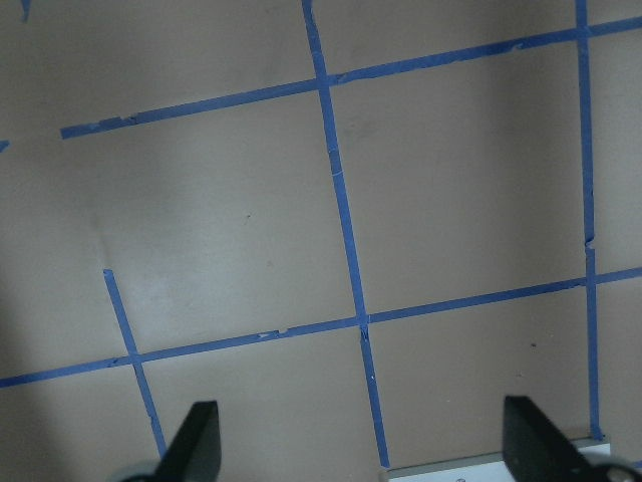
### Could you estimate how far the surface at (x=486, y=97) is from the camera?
The surface at (x=486, y=97) appears at a camera distance of 0.430 m.

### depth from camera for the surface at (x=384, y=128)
Seen from the camera, the surface at (x=384, y=128) lies at a depth of 0.436 m.

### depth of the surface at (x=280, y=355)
The depth of the surface at (x=280, y=355) is 0.498 m.

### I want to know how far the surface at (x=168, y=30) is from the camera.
The distance from the camera to the surface at (x=168, y=30) is 0.413 m.

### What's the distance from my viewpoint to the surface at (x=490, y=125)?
Seen from the camera, the surface at (x=490, y=125) lies at a depth of 0.436 m.

